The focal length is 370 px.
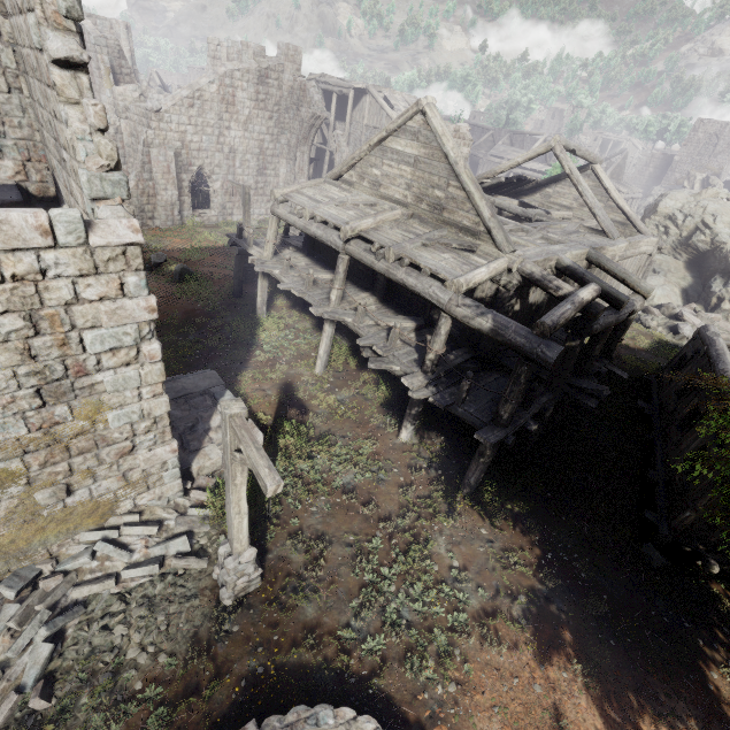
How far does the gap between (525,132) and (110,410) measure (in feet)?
181

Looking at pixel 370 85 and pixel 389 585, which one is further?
pixel 370 85

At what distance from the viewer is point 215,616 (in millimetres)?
7099

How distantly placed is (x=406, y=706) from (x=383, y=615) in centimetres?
142

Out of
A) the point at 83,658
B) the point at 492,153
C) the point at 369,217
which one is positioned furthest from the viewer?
the point at 492,153

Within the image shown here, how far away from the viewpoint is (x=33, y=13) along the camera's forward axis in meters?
4.90

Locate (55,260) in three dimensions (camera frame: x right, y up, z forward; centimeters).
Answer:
(-413, 140, 492)

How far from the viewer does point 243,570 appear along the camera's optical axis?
7.11 meters

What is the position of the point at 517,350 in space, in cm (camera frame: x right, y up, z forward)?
(344, 34, 827)

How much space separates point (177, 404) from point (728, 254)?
102 ft

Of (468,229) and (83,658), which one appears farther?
(468,229)

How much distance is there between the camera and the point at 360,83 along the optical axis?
115ft

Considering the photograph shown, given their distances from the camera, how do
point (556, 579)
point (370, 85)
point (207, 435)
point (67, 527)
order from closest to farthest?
1. point (67, 527)
2. point (556, 579)
3. point (207, 435)
4. point (370, 85)

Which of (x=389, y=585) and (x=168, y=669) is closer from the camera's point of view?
(x=168, y=669)

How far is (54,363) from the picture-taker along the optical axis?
219 inches

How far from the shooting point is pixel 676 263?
25339mm

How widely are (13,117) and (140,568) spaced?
9.69m

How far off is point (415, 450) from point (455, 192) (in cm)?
789

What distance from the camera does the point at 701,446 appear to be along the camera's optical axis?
9705 millimetres

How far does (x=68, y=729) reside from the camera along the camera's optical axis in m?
5.67

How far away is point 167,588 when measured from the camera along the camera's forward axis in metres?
7.42

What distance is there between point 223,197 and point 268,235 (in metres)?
16.3

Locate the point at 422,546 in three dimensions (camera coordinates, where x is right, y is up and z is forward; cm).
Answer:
(138, -436, 883)
